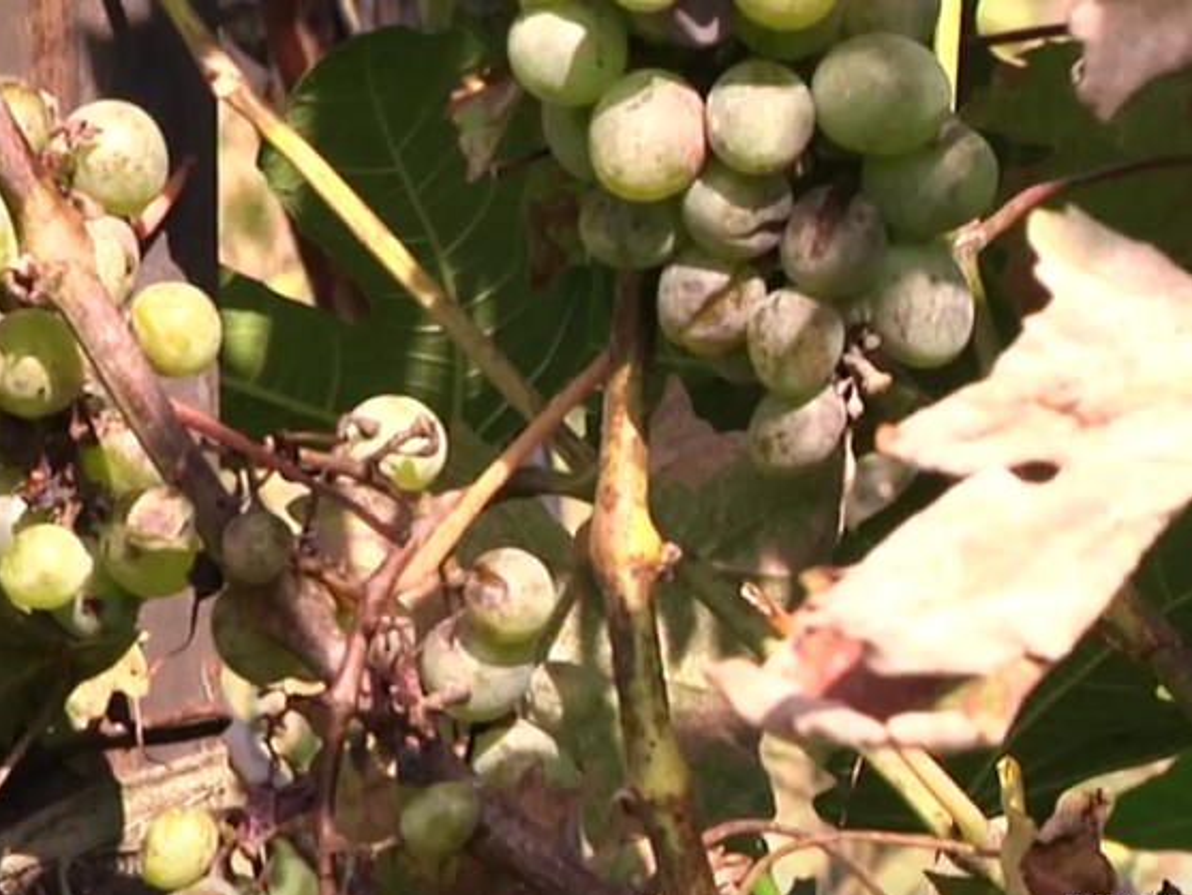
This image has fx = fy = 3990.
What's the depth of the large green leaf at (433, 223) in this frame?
0.629 m

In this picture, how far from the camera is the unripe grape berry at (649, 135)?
0.497 m

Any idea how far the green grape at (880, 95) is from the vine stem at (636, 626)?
0.076 m

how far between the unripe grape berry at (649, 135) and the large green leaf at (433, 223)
0.134 m

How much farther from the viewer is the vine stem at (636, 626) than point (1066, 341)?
0.074 m

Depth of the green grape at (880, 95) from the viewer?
0.491 m

